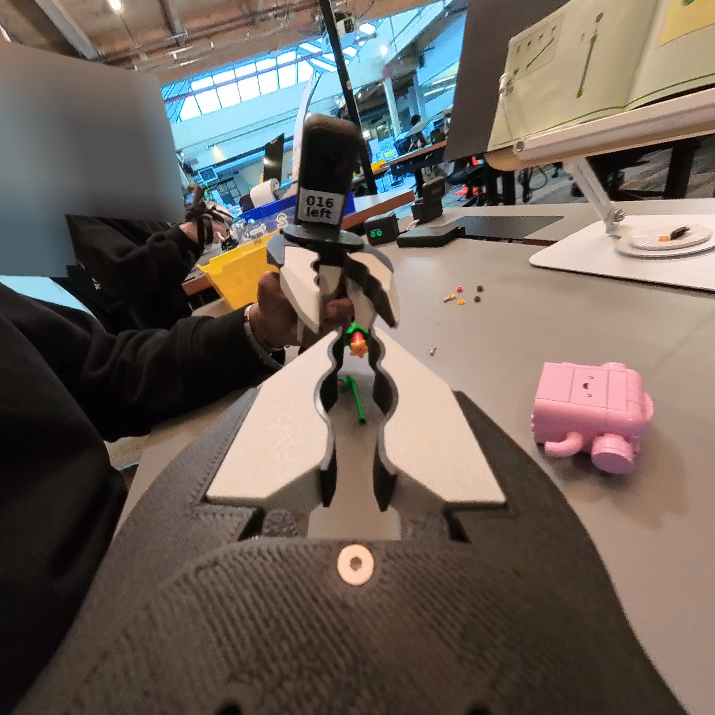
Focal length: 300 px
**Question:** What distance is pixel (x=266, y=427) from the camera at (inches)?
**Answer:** Approx. 3.2 in.

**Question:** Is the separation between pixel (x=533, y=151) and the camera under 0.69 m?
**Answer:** Yes.

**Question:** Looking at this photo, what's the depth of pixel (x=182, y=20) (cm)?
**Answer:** Approx. 435.6 cm.

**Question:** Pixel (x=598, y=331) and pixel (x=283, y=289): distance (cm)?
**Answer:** Approx. 26.1 cm.

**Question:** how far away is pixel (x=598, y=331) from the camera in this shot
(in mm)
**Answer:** Approx. 254 mm.

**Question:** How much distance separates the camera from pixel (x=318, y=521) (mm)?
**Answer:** Approx. 196 mm.

